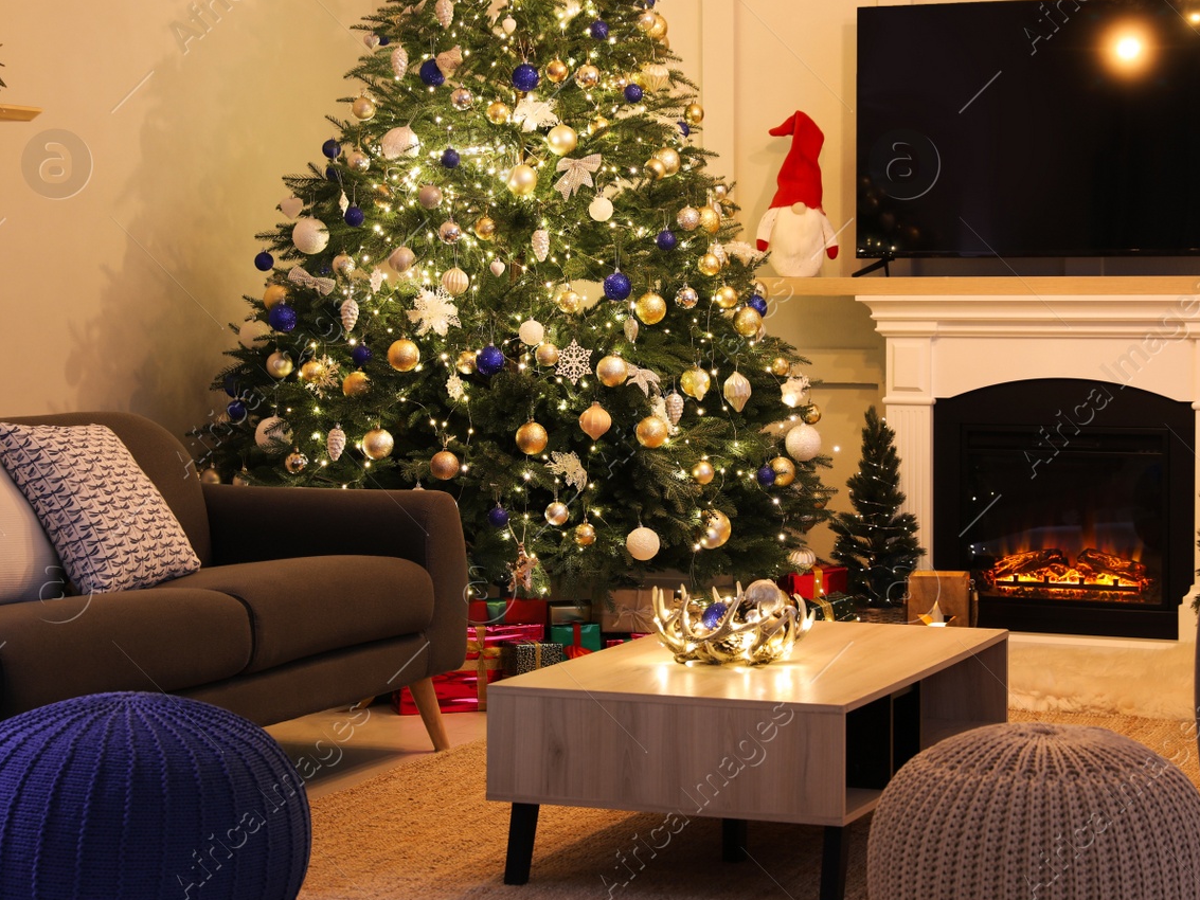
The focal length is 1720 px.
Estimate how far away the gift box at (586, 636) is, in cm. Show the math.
Edge pixels: (549, 636), (602, 636)
Physical size ≈ 14.7 cm
Apparent size = 602 - 549 = 53 px
Depth = focal length · physical size / apparent size = 1720 · 14.7 / 53 = 477.1 cm
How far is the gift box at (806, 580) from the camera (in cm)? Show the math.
Edge pixels: (779, 585), (847, 572)
Physical size ≈ 21.8 cm
Apparent size = √((847 - 779)² + (585 - 572)²) = 69 px
Depth = focal length · physical size / apparent size = 1720 · 21.8 / 69 = 543.4 cm
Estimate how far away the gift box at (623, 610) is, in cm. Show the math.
Edge pixels: (600, 611), (653, 611)
Physical size ≈ 15.5 cm
Apparent size = 653 - 600 = 53 px
Depth = focal length · physical size / apparent size = 1720 · 15.5 / 53 = 503.0 cm
